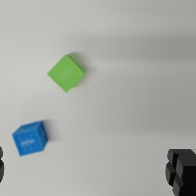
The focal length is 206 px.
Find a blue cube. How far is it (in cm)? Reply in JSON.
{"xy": [30, 138], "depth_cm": 44.0}
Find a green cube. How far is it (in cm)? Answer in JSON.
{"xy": [66, 72], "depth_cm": 40.9}
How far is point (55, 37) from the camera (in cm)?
44.5
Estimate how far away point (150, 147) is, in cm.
49.2
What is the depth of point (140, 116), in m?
0.477
